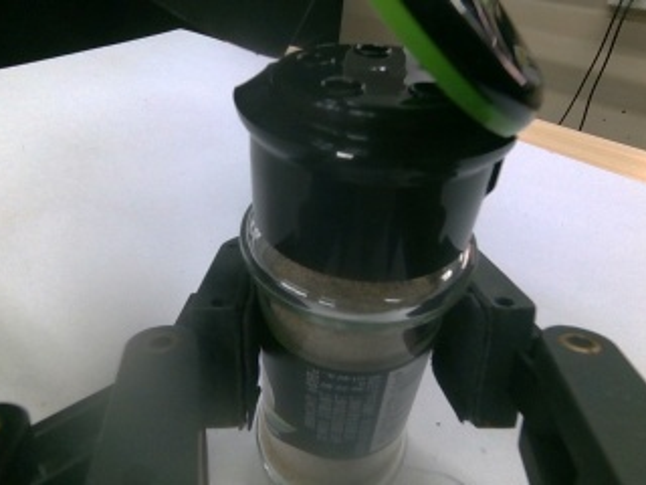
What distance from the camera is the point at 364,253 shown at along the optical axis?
0.056m

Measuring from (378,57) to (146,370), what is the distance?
2.14 inches

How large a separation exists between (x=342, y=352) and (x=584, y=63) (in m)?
1.369

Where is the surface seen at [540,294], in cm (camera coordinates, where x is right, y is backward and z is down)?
(8.8, -18.1, 2.1)

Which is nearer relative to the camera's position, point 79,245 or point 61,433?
point 61,433

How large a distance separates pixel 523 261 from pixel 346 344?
0.158 m

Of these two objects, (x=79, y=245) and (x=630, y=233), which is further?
(x=630, y=233)

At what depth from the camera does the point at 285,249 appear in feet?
0.198

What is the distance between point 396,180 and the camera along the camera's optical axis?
0.158 ft

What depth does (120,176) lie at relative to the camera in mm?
236

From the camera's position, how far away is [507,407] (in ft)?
0.247

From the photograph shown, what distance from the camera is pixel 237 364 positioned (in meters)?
0.071

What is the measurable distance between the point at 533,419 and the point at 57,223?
0.211 metres

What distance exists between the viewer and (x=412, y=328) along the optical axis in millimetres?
65

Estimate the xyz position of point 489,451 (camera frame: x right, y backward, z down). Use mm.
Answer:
(49, -129, 61)

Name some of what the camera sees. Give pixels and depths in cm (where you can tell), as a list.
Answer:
- black cap (368, 152): 4.7 cm
- small glass jar (338, 334)

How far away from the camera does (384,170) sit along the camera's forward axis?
0.047 m

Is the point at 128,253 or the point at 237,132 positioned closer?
the point at 128,253
